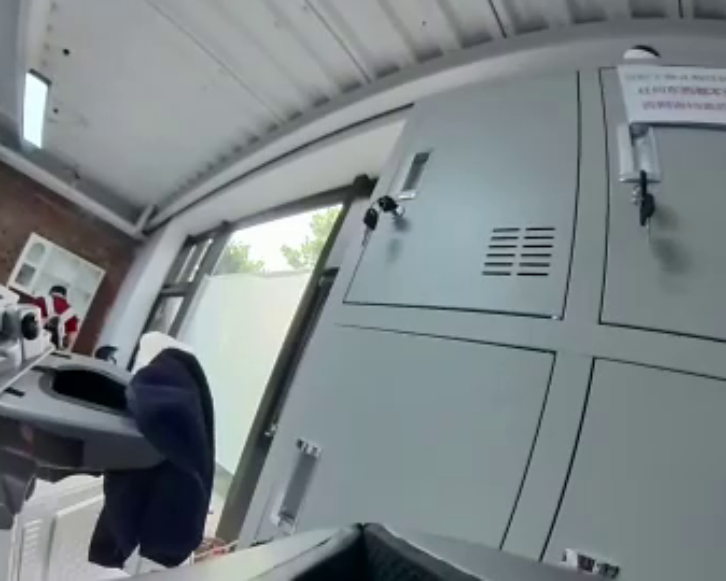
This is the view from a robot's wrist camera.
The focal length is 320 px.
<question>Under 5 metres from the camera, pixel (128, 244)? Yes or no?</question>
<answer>Yes.</answer>
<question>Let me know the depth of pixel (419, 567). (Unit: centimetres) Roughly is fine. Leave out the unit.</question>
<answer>6</answer>
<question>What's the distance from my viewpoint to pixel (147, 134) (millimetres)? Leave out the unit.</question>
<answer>2616</answer>
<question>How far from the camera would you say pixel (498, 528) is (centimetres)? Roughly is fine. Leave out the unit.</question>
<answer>19</answer>
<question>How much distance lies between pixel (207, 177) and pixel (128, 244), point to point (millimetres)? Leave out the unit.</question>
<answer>1986</answer>
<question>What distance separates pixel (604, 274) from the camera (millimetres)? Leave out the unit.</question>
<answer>257</answer>
